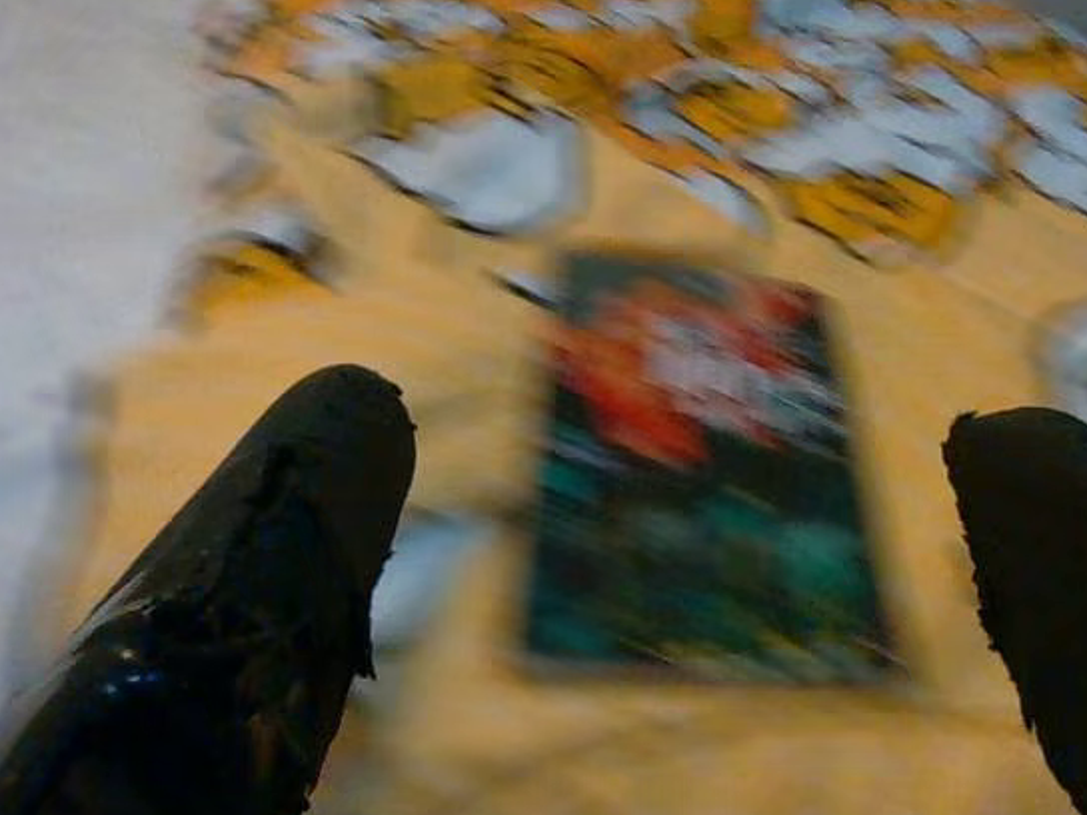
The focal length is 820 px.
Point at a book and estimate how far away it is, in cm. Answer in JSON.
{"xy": [702, 552], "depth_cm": 29.4}
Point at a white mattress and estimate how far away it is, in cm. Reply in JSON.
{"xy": [74, 270], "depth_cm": 46.3}
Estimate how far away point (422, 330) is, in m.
0.34
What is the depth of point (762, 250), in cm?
43.8
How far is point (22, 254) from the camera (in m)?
0.48
